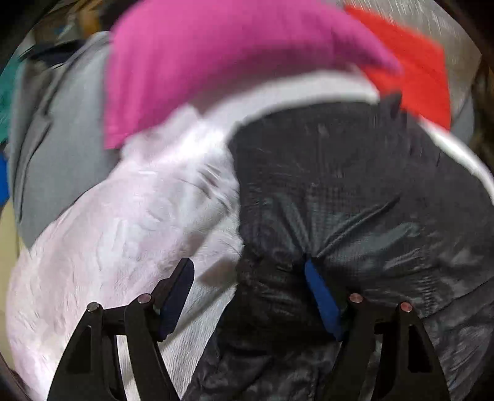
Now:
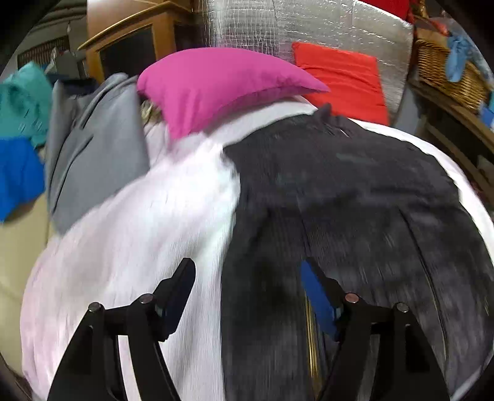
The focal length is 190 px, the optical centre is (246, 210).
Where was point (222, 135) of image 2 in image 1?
[225, 116]
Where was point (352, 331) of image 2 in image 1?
on the gripper
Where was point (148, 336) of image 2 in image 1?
on the gripper
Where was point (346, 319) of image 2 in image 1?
on the gripper
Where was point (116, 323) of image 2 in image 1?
on the gripper
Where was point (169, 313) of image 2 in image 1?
on the gripper
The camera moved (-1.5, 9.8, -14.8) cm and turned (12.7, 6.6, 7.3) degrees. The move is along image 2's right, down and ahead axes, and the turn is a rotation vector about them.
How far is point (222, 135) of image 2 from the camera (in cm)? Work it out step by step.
Same point in image 1: (225, 116)
Lens distortion: too large to triangulate
Depth ≈ 38.1 cm
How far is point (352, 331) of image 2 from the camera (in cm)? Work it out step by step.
Same point in image 1: it moves with the camera, so can't triangulate
Depth ≈ 5.1 cm
